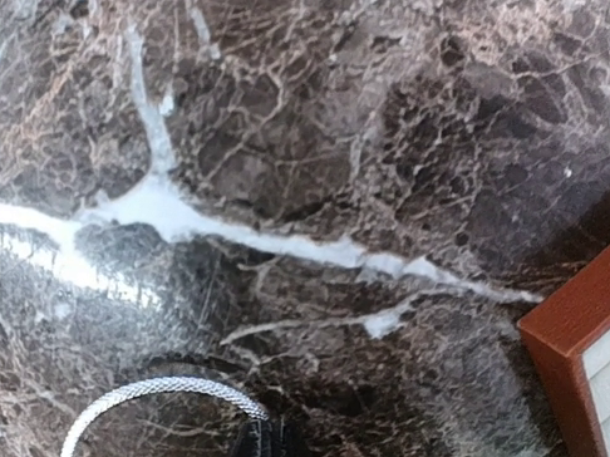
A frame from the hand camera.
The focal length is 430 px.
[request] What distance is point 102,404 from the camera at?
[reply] ~0.098 meters.
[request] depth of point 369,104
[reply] ~0.092 meters.
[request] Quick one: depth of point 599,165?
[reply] ~0.095 meters.
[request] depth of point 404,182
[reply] ~0.094 meters.
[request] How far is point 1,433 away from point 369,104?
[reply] ~0.140 meters.
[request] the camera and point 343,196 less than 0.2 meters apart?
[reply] Yes.
